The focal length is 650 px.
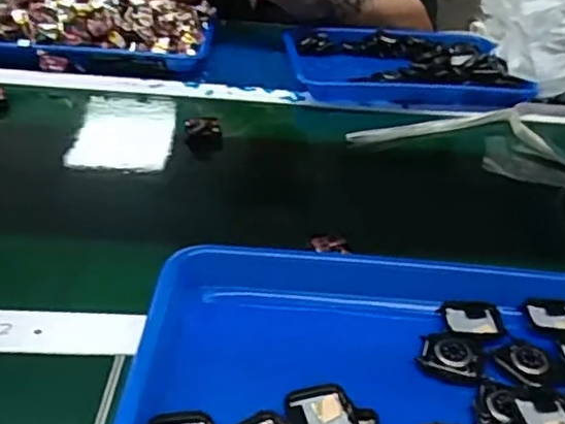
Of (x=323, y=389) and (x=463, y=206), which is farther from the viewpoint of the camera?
(x=463, y=206)

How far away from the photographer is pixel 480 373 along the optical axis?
1.349 ft

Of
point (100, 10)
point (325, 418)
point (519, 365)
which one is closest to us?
point (325, 418)

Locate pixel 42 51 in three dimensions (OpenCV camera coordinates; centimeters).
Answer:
(-28.8, -19.5, 83.0)

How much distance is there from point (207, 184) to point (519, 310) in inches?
27.60

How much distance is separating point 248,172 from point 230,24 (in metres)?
0.245

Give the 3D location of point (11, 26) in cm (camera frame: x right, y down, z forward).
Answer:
(-33.2, -22.9, 85.2)

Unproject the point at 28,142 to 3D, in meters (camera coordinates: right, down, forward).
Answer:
(-0.507, -0.138, 1.372)

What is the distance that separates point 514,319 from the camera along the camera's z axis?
0.463 meters

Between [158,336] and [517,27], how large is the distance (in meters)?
0.695

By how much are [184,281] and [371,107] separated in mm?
440

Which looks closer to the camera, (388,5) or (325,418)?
(325,418)

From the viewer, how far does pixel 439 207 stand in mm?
1447

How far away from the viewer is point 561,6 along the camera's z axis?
31.66 inches

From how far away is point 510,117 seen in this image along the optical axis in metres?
0.774

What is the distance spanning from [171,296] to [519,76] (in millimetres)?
600

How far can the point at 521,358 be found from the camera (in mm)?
415

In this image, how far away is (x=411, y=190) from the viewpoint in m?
1.412

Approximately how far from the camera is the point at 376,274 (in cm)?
49.2

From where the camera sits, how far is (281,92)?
82.9 cm

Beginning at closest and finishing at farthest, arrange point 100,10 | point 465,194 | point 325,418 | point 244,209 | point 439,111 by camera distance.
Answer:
point 325,418 → point 439,111 → point 100,10 → point 244,209 → point 465,194

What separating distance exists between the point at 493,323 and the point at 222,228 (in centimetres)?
70.6

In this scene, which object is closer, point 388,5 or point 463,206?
point 388,5
